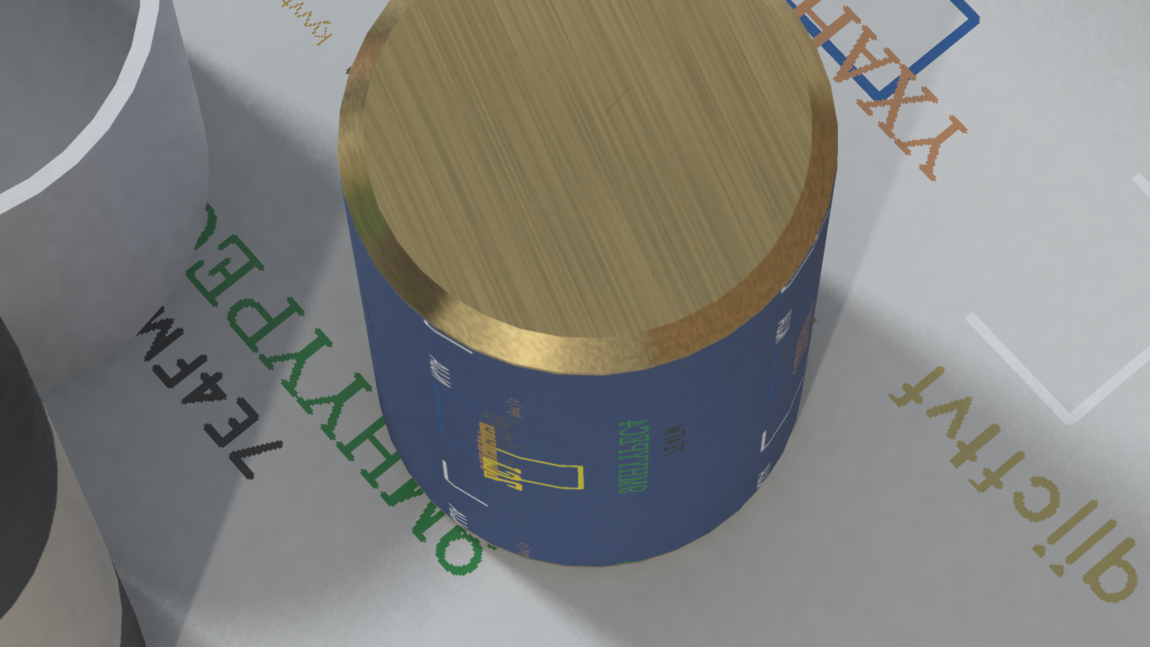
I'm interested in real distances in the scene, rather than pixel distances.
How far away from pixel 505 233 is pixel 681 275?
1.04 inches

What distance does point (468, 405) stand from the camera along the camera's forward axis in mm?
576

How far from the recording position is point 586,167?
1.817 ft

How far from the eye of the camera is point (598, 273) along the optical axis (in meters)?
0.548

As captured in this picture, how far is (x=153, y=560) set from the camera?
64.9 cm

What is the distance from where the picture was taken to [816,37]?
68.1 cm

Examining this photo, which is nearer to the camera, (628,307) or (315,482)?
(628,307)

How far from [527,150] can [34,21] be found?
15.5 centimetres

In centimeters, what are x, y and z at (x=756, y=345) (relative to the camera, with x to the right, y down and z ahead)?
(2.7, 0.3, 56.5)

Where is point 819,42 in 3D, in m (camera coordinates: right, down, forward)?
(0.044, -0.051, 0.680)

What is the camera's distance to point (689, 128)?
55.6 cm

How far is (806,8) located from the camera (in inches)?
26.87

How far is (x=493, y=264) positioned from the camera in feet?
1.801

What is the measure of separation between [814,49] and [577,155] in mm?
40

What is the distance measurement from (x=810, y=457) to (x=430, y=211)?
0.413 ft

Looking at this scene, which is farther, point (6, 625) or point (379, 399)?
point (379, 399)

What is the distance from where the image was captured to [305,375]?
2.164ft

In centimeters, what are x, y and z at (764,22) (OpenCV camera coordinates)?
(2.8, -4.5, 56.1)

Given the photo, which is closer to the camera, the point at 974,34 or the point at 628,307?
the point at 628,307

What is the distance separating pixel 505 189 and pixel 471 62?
0.021 meters

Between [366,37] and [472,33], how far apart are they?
1.6 cm
